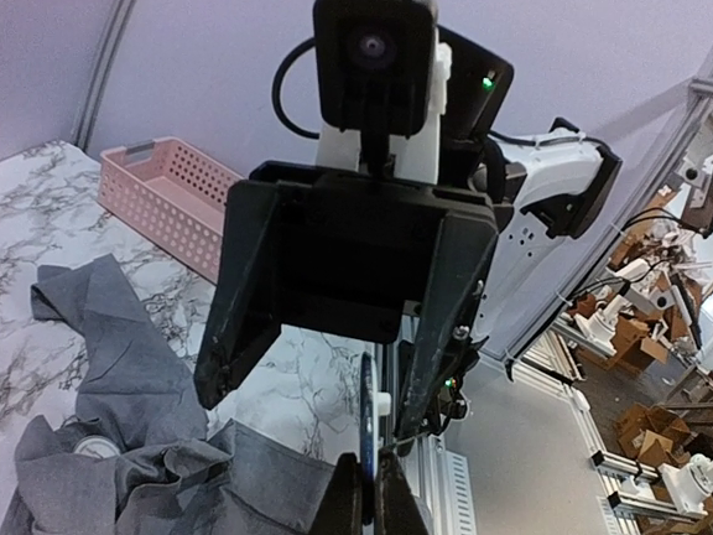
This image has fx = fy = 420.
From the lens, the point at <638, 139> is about 64.2 cm away.
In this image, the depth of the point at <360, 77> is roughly 12.3 cm.
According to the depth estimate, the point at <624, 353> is 357.1 cm from the camera.
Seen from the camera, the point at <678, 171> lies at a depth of 65.2 cm.
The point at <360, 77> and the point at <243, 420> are 40.5 cm apart.
